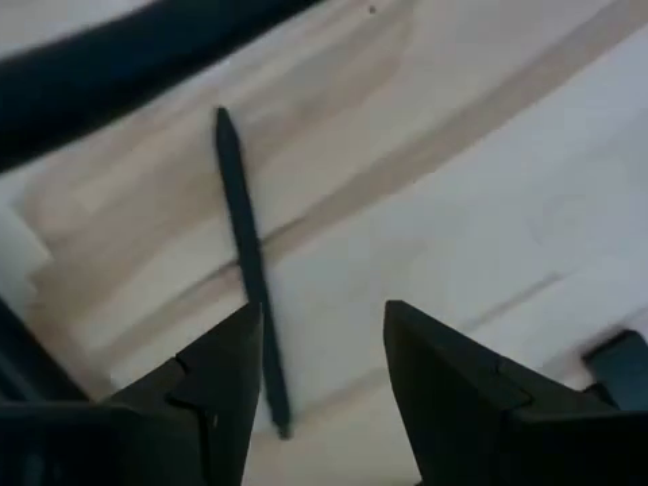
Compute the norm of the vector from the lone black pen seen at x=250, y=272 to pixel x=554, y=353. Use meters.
The distance is about 0.145 meters.

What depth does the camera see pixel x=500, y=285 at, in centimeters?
20.0 centimeters from the camera.

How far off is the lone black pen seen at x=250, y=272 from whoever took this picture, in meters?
About 0.187 meters.

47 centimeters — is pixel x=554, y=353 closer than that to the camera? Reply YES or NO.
YES

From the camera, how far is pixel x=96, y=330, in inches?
That's 7.4 inches.

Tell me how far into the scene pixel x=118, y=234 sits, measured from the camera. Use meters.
It's 0.179 meters away.

